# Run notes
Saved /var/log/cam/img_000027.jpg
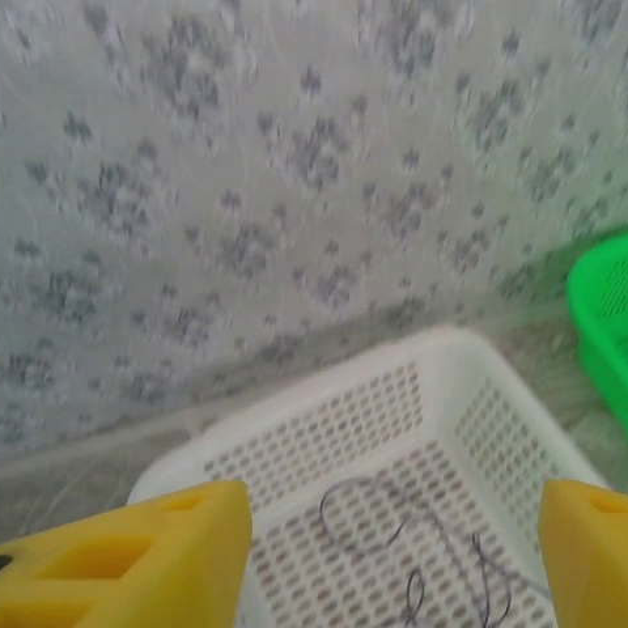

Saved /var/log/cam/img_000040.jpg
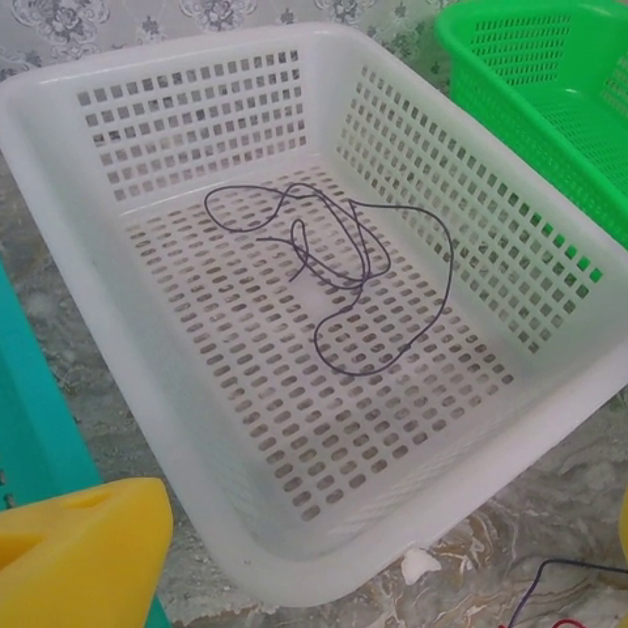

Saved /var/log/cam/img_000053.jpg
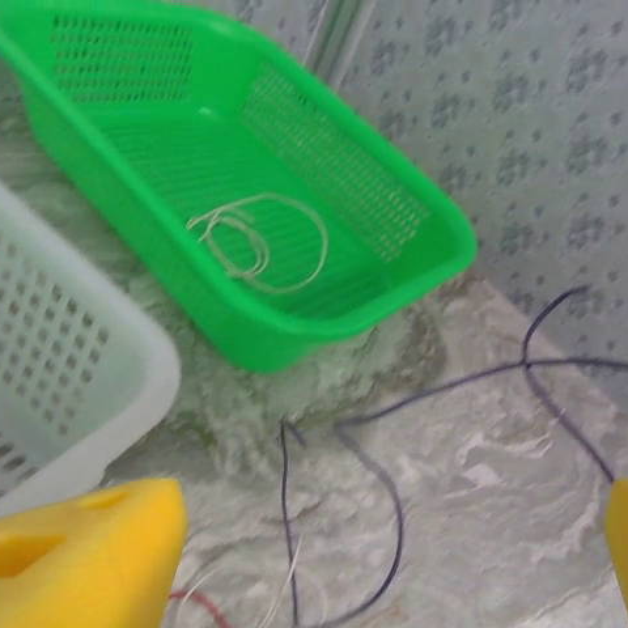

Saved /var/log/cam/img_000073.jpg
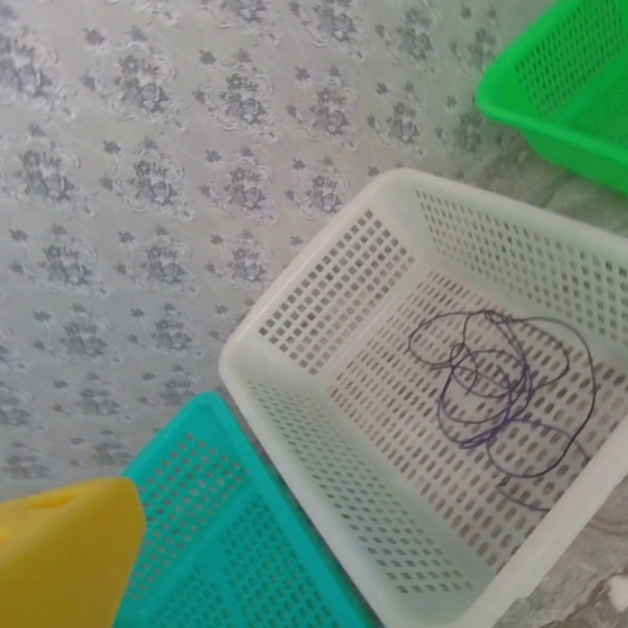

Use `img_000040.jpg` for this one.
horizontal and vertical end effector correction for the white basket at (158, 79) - Left 16.3 cm; up 6.7 cm
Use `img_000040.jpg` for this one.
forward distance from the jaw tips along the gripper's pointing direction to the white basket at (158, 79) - 31.9 cm
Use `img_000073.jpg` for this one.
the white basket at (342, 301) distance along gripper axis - 41.2 cm
